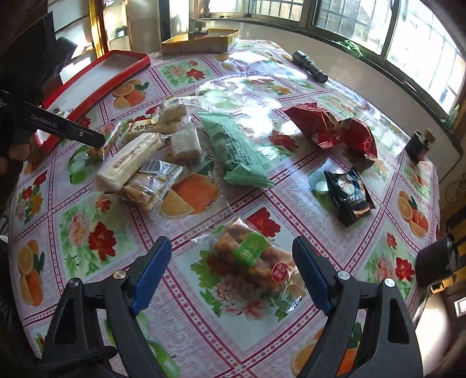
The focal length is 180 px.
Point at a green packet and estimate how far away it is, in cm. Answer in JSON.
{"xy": [236, 145], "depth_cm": 17.9}
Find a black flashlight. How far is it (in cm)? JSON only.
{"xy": [310, 67], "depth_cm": 39.5}
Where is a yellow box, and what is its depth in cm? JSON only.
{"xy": [201, 42], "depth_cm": 32.5}
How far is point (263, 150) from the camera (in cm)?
21.6
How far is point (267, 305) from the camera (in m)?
0.122
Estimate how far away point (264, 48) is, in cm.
42.7
